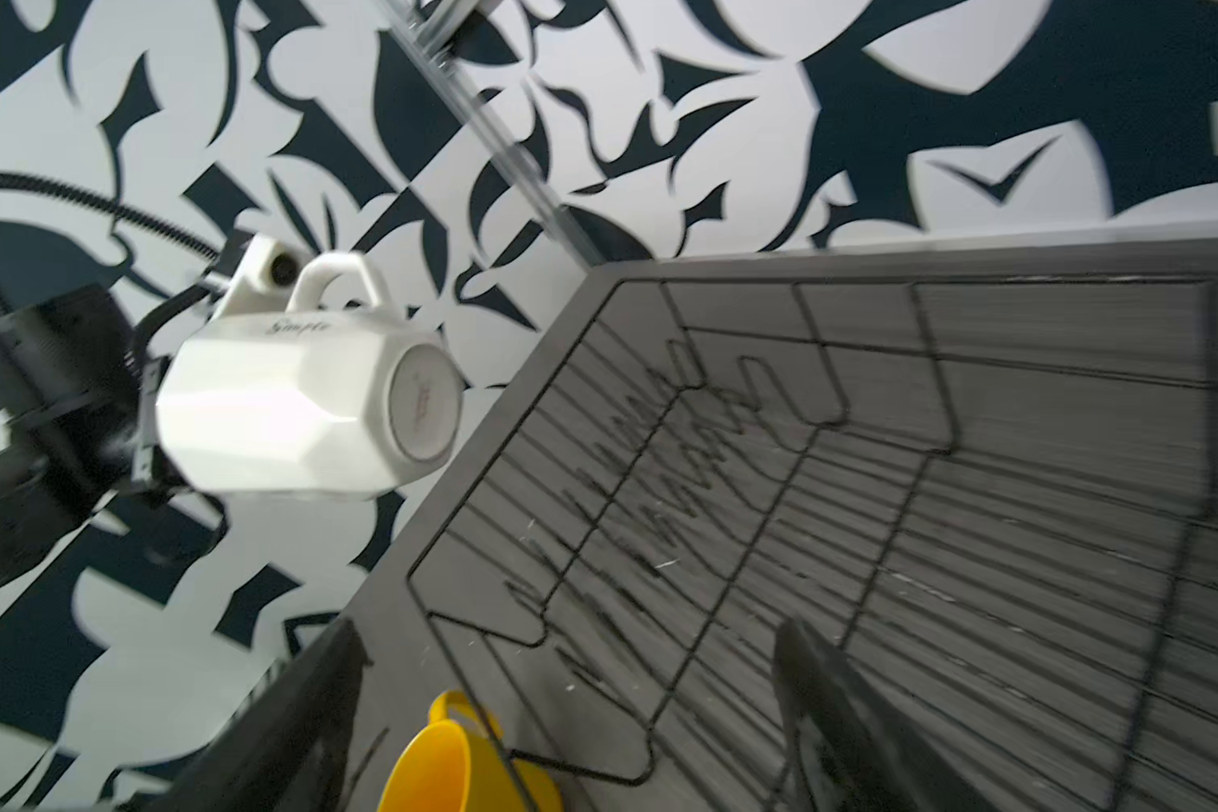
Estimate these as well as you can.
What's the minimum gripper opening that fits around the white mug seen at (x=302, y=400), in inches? ~5.0 in
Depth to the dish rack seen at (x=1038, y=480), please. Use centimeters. ~30.7 cm
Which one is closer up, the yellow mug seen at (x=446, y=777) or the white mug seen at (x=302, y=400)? the white mug
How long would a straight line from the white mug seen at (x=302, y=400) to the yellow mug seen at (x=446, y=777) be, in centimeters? ~29.6 cm
